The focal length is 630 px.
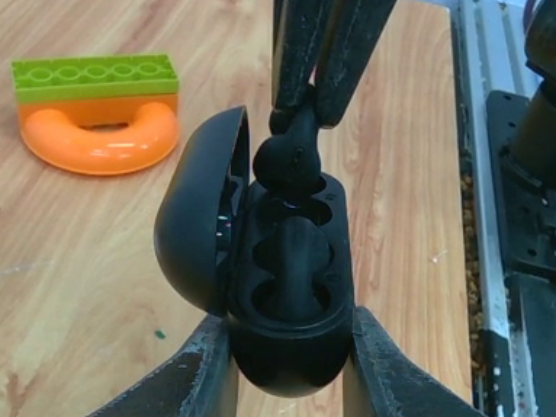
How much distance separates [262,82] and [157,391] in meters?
0.40

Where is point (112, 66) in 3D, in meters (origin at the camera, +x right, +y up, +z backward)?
(-0.104, 0.089, -0.404)

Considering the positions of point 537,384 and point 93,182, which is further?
point 93,182

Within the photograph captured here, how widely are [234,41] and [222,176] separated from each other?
1.356 feet

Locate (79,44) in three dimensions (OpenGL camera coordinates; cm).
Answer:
(-14.5, 11.9, -47.0)

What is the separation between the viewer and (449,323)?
0.33m

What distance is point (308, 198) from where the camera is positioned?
141 millimetres

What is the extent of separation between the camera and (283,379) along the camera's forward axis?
112 millimetres

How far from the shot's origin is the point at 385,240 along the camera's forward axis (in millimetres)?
371

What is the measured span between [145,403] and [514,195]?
374 millimetres

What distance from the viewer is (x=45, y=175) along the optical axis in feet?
1.19

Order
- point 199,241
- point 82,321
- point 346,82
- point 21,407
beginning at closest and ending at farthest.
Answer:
point 199,241 → point 346,82 → point 21,407 → point 82,321

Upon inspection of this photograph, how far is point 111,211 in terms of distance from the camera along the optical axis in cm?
35.1

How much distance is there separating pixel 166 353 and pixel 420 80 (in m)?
0.33

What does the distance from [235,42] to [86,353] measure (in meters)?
0.31

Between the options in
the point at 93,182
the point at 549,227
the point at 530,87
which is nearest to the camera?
the point at 93,182

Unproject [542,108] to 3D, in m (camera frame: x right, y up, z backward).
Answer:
(0.169, 0.064, -0.398)

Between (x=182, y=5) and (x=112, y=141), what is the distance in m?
0.22

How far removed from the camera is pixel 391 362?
10.5 centimetres

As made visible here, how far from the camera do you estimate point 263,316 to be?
112mm

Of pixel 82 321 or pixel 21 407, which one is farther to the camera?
pixel 82 321

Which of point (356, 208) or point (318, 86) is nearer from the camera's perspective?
point (318, 86)

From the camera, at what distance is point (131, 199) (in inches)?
14.19
